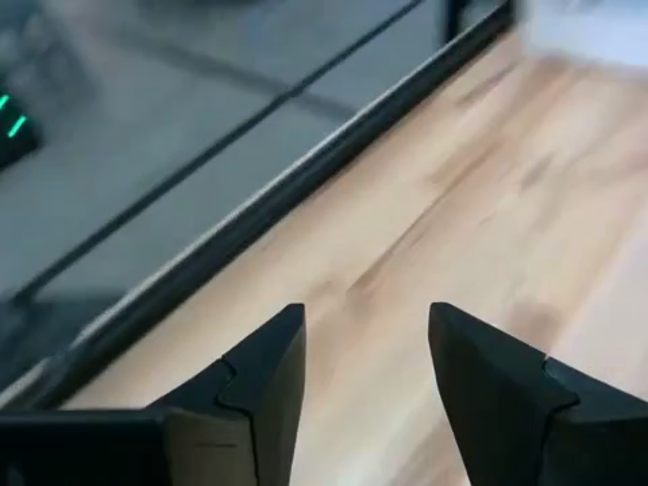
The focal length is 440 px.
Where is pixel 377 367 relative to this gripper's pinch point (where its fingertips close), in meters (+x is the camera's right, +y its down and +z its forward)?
(0.023, 0.060, 0.170)

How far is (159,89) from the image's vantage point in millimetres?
2457

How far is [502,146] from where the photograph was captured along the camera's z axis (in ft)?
1.299

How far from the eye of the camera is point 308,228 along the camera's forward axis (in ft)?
1.215

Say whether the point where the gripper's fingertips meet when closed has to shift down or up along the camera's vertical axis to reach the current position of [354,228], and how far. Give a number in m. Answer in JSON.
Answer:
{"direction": "up", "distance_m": 0.032}

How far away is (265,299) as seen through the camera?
0.331 m

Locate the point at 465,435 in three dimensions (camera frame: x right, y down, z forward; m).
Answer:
(0.028, 0.038, 0.085)

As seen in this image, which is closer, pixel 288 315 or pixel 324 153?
pixel 288 315

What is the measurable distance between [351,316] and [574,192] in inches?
8.14

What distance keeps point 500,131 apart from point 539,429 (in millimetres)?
397

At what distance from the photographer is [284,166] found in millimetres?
1829

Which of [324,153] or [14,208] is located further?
[14,208]

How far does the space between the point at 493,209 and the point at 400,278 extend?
3.91 inches

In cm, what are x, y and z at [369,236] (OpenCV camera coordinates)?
(3.6, -0.5, 35.3)

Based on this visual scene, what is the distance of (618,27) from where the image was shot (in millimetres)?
406

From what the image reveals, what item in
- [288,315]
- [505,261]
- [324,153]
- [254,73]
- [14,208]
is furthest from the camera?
[254,73]

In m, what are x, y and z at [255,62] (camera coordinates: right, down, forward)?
(-0.381, -1.009, 2.457)

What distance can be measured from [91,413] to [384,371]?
10.09 inches

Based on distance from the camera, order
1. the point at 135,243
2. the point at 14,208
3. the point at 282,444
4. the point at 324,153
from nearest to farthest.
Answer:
1. the point at 282,444
2. the point at 324,153
3. the point at 135,243
4. the point at 14,208

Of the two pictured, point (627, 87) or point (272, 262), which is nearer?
point (272, 262)

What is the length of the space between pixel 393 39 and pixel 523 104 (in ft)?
7.163

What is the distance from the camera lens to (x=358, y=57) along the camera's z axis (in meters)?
2.323

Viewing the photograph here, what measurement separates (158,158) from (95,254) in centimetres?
55.3

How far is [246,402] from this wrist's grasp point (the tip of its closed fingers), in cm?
5.4

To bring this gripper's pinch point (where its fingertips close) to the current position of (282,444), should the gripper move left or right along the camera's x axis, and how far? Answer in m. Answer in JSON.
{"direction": "left", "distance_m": 0.019}

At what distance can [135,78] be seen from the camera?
8.541 ft

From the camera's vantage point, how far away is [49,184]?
6.714ft
